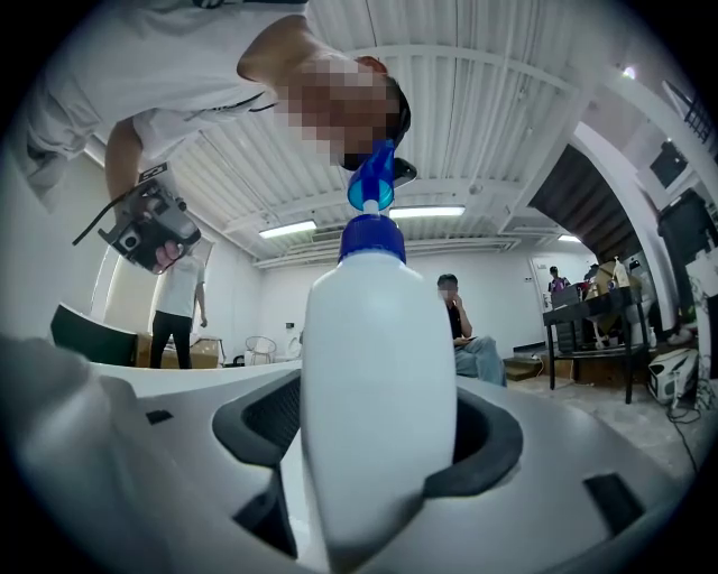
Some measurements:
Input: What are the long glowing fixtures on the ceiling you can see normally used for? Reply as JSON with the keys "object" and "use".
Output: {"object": "ceiling light", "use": "lighting up the room"}
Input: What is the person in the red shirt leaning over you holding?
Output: The shirt is white; they're holding a dark handheld device.
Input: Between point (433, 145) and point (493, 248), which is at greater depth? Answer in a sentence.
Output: My answer is point (493, 248).
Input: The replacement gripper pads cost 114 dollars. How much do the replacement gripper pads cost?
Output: The replacement gripper pads cost 114 dollars.
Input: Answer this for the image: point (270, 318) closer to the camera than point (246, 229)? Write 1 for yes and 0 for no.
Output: 0
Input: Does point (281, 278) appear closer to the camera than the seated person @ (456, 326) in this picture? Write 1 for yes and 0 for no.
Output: 0
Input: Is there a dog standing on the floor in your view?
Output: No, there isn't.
